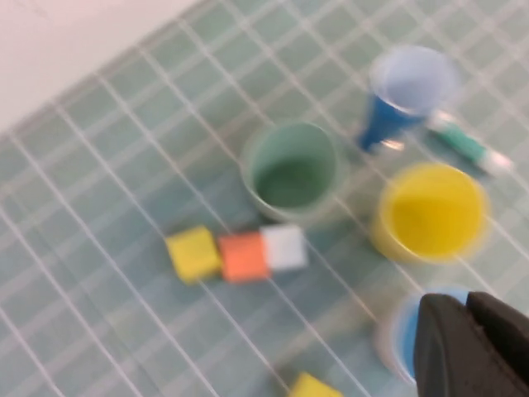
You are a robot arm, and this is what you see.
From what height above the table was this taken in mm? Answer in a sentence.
The camera is 449 mm above the table.
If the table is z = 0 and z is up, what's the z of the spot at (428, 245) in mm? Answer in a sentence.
The spot at (428, 245) is 17 mm above the table.
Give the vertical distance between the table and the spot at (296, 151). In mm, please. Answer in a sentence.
Measured up from the table, the spot at (296, 151) is at 45 mm.
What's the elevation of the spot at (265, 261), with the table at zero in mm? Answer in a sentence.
Relative to the table, the height of the spot at (265, 261) is 40 mm.
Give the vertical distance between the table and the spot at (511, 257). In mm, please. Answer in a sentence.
The spot at (511, 257) is 0 mm above the table.
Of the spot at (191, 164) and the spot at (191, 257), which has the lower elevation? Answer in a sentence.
Of the spot at (191, 164) and the spot at (191, 257), the spot at (191, 164) is lower.
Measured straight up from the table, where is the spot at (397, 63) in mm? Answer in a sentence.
Relative to the table, the height of the spot at (397, 63) is 112 mm.
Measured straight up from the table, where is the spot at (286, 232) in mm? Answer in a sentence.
Measured up from the table, the spot at (286, 232) is at 33 mm.
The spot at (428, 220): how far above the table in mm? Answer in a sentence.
The spot at (428, 220) is 21 mm above the table.
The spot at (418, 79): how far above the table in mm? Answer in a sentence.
Relative to the table, the height of the spot at (418, 79) is 108 mm.
